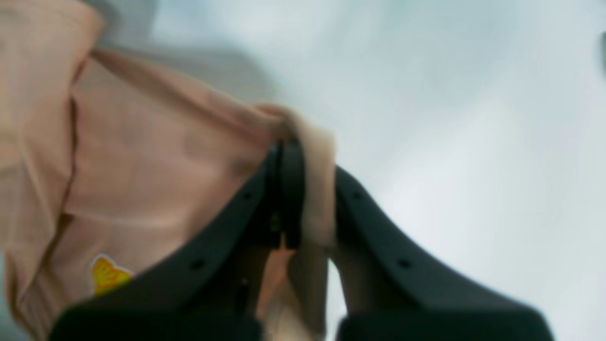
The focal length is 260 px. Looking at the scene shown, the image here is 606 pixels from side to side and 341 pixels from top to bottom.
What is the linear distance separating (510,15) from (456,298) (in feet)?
1.03

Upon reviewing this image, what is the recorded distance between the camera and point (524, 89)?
0.826 feet

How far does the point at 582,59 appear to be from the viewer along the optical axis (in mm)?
248

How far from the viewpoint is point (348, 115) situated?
0.845 ft

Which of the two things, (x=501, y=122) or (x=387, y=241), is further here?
(x=501, y=122)

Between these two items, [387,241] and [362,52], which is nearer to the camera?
[387,241]

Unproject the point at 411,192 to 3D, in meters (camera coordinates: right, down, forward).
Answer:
(0.107, 0.021, 0.258)

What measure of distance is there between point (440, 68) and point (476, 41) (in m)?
0.04

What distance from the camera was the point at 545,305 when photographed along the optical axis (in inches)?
9.95

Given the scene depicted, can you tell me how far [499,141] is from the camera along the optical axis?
25.5 cm

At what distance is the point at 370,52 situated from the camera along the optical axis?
25.6 cm

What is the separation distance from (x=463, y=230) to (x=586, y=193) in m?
0.13

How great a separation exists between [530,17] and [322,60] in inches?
8.08

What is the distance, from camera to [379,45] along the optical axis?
0.837 ft

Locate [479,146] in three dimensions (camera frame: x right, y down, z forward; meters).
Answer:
(0.174, -0.024, 0.256)

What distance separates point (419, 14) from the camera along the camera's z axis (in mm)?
251

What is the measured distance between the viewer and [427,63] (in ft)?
0.83

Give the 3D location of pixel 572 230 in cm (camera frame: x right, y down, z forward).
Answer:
(26.6, 5.9, 25.2)

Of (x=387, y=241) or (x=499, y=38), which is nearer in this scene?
(x=387, y=241)

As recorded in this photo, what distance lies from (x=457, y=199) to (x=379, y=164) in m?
0.09

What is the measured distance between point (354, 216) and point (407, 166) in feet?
0.67
